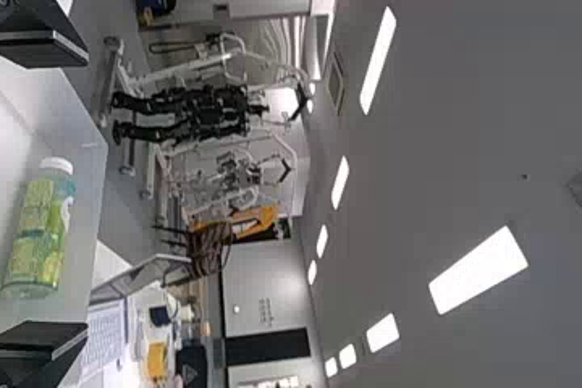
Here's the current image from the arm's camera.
> Please estimate the real-world length of the bottle, taking its longest visible dimension. I need it in metres.
About 0.184 metres, I think.
> What's the distance from my viewpoint to the bottle in metres?
I'd estimate 0.396 metres.
